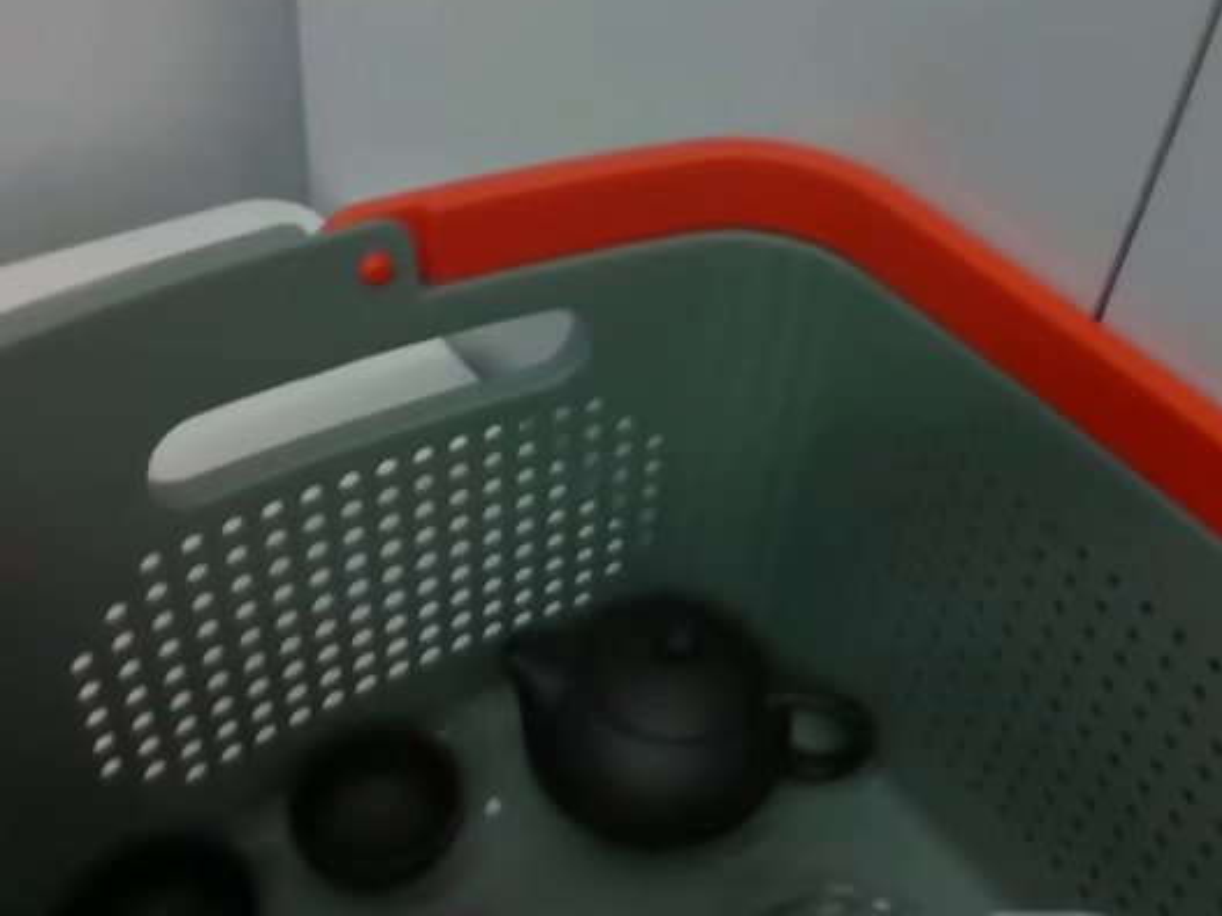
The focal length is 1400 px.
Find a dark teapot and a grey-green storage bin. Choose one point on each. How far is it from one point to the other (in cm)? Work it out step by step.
Dark teapot: pixel (657, 717), depth ≈ 42.6 cm
Grey-green storage bin: pixel (1162, 685), depth ≈ 35.3 cm
Gap in the image plane ≈ 13.4 cm
Depth gap = 42.6 - 35.3 = 7.3 cm
Total distance = sqrt(gap in the image plane^2 + depth gap^2) = sqrt(13.4^2 + 7.3^2) = 15.3 cm
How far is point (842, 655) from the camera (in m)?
0.468
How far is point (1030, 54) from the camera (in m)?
0.325
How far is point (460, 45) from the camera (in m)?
0.540
